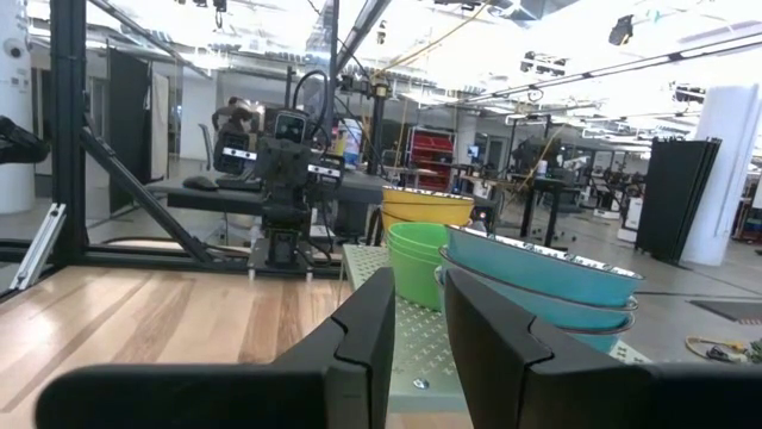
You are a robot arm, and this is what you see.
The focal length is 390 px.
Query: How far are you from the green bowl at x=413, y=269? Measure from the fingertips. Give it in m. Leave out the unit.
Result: 0.228
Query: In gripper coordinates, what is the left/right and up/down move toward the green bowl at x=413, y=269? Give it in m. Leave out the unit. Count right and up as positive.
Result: [0.017, -0.104]
